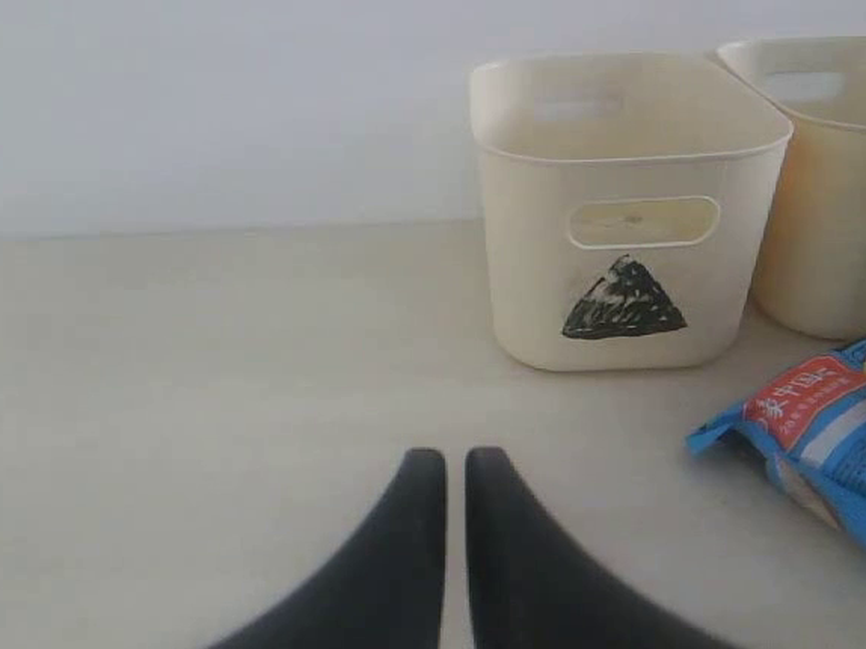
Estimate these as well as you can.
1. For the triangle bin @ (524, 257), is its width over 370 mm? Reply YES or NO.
NO.
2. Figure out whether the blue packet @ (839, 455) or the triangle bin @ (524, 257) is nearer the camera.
The blue packet.
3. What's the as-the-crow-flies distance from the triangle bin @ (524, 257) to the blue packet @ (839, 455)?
Around 18.6 cm.
